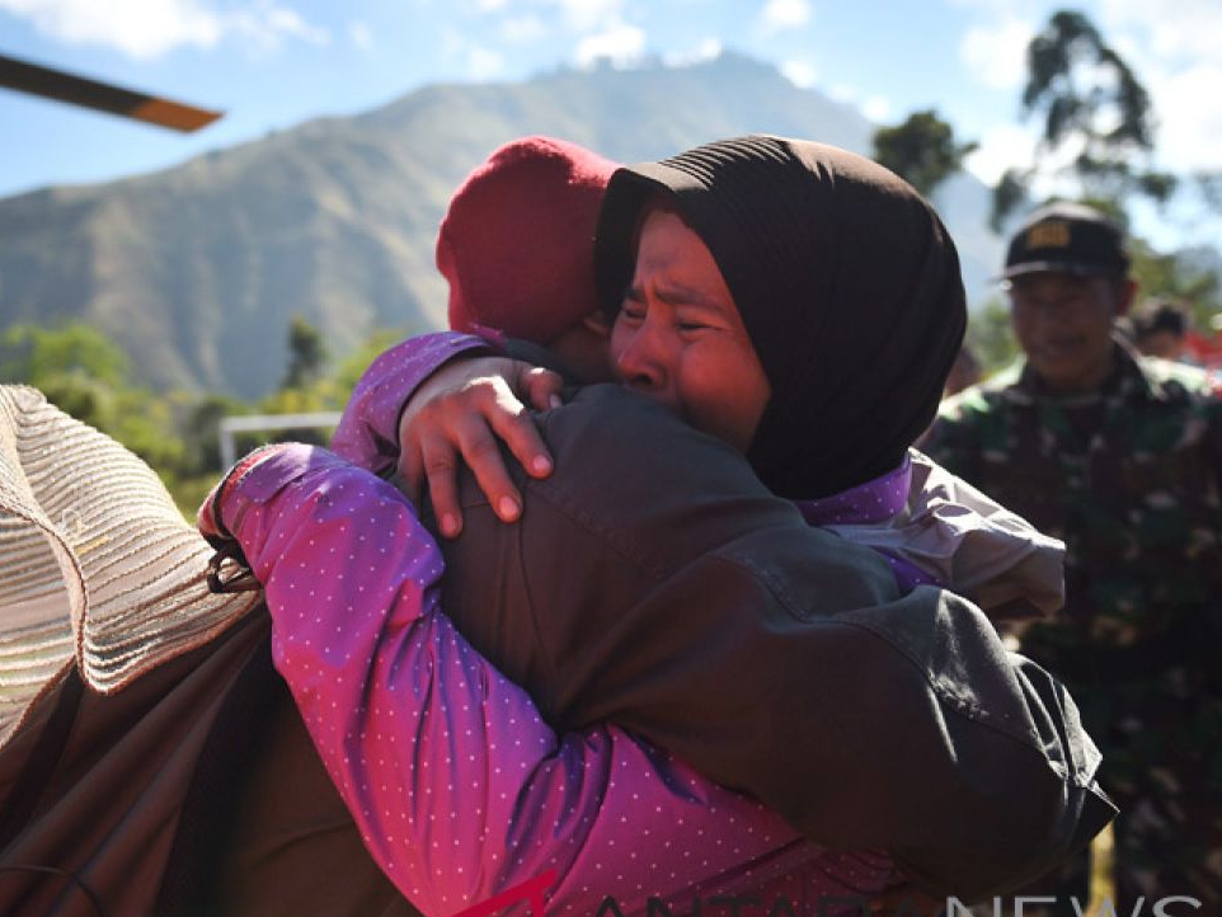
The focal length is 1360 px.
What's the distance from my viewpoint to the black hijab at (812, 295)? It's about 94.0 centimetres away.
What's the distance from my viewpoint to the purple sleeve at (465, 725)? It's about 77.2 centimetres away.
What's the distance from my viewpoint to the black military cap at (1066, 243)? It's about 216.9 centimetres away.
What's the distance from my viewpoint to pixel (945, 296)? It's about 99.4 centimetres away.
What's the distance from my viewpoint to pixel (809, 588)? It's about 75.9 centimetres away.
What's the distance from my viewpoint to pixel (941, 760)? It's about 74.6 centimetres away.
